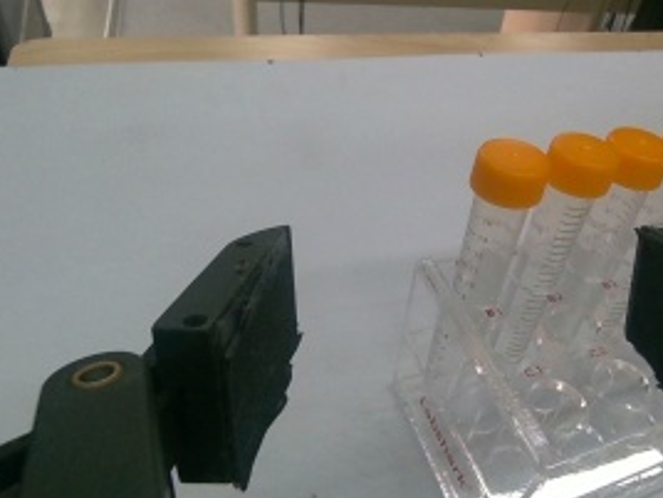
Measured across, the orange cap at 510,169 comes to 19 millimeters.
